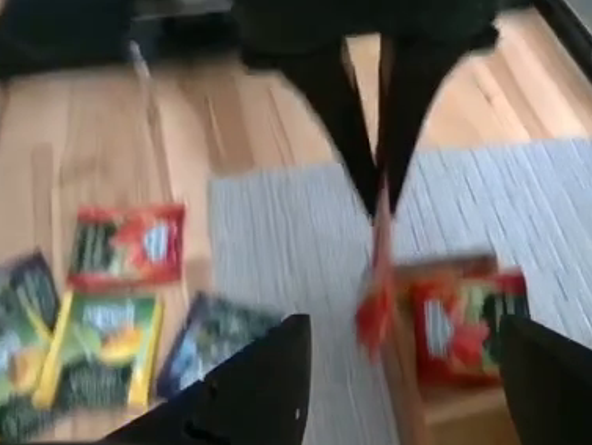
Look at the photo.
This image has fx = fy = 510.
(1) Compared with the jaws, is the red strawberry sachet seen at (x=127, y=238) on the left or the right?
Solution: Left.
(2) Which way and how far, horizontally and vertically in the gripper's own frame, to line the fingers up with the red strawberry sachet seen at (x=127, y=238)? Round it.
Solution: Left: 19 cm, down: 7 cm.
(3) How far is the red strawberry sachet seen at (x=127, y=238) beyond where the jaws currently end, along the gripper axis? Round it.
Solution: Around 25 cm.
